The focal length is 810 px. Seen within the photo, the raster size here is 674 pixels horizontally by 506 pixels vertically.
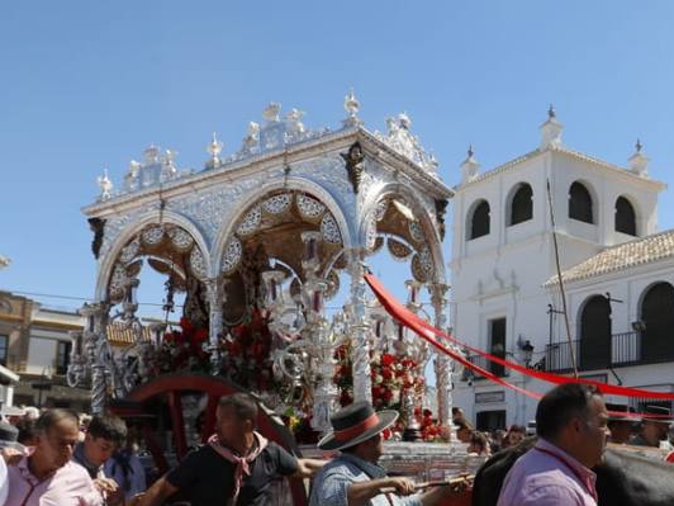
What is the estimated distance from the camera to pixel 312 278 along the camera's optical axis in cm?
686

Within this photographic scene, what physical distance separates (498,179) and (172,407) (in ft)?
70.3

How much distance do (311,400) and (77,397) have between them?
831 inches

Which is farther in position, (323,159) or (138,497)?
(323,159)

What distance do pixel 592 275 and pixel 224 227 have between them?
16778 millimetres

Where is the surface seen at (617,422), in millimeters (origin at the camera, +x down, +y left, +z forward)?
(1441, -2399, 6576)

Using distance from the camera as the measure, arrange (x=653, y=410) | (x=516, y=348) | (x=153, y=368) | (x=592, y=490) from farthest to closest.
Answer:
1. (x=516, y=348)
2. (x=653, y=410)
3. (x=153, y=368)
4. (x=592, y=490)

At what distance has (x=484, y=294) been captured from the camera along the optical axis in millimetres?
25045

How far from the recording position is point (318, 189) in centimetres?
677

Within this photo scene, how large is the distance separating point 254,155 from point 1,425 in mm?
3410

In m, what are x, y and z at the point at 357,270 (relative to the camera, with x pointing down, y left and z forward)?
(0.16, -0.18, 6.43)

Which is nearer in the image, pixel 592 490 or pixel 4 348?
pixel 592 490

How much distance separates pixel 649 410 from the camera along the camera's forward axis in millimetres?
19147

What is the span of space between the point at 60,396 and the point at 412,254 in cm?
2025

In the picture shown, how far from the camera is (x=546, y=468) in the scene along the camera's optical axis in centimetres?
237

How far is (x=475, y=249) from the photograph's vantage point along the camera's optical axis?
84.8ft

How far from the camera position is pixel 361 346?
20.2ft

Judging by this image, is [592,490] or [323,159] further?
[323,159]

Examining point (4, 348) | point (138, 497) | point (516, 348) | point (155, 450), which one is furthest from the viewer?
point (4, 348)

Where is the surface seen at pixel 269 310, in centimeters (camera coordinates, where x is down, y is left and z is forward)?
(46, 51, 636)

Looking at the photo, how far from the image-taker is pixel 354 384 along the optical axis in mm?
6198

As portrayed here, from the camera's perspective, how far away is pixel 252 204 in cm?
716

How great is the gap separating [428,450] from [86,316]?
4005 millimetres
